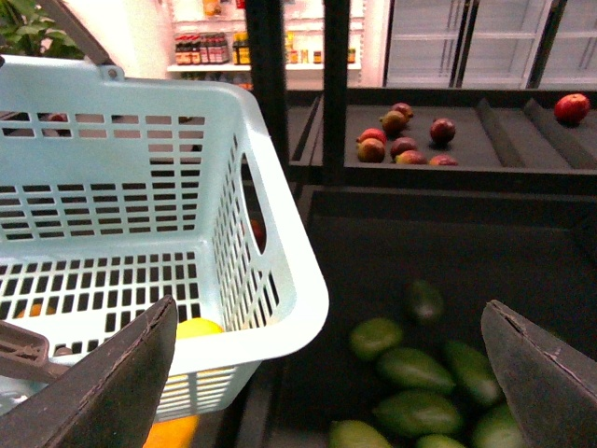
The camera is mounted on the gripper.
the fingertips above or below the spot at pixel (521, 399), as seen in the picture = Above.
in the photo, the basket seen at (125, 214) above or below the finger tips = Above.
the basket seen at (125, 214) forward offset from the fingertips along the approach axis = 29.6 cm.
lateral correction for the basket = Left: 20.6 cm.
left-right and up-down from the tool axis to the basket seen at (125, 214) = Left: 20.6 cm and down: 12.7 cm.
